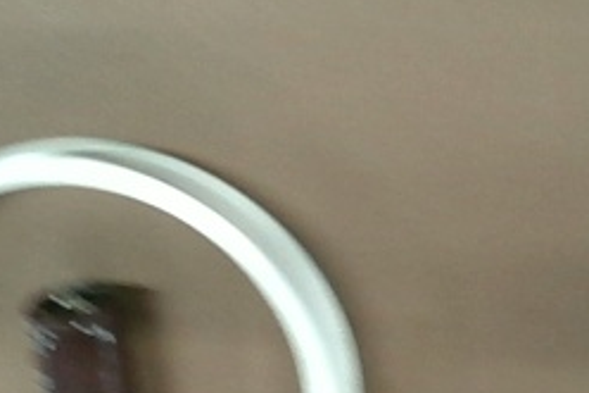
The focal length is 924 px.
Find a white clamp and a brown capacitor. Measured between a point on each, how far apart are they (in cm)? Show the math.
White clamp: at (273, 258), depth ≈ 26.5 cm
Brown capacitor: at (88, 382), depth ≈ 28.3 cm
Gap in the image plane ≈ 7.0 cm
Depth gap = 28.3 - 26.5 = 1.8 cm
Straight-line distance = sqrt(gap in the image plane^2 + depth gap^2) = sqrt(7.0^2 + 1.8^2) = 7.2 cm
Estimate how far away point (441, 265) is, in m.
0.28
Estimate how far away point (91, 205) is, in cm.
28.7
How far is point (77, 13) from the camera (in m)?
0.26
